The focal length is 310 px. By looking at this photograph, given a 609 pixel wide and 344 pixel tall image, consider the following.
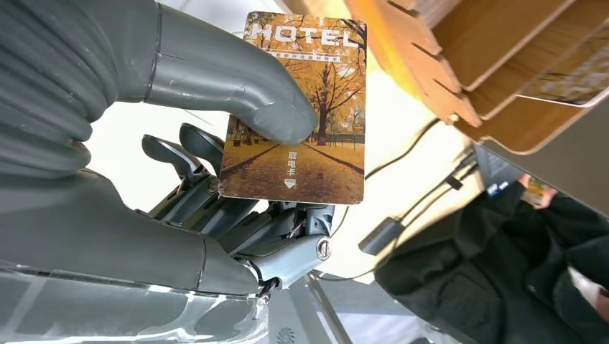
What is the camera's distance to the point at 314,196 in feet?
0.398

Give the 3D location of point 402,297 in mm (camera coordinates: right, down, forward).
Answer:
(165, 203, 515)

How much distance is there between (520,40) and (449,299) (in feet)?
1.491

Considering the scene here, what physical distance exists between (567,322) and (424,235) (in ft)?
0.757

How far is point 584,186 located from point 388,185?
0.192 metres

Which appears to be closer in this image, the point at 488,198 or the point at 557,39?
the point at 557,39

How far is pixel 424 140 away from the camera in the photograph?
1.249 ft

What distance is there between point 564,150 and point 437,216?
0.266 m

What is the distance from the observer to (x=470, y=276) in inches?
20.05

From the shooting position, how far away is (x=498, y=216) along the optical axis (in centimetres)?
57.0

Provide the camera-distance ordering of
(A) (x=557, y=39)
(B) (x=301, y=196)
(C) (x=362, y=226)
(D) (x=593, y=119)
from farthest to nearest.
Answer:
(C) (x=362, y=226)
(D) (x=593, y=119)
(A) (x=557, y=39)
(B) (x=301, y=196)

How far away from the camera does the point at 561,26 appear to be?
0.167 m

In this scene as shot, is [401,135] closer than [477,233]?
Yes

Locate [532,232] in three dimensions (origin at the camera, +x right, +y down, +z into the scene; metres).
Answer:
(0.413, 0.102, 0.552)

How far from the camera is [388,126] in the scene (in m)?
0.332

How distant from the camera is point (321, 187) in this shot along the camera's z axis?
0.401ft

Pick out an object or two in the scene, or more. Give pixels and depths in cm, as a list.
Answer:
- room key (340, 107): 12.8 cm

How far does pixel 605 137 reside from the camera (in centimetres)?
27.9
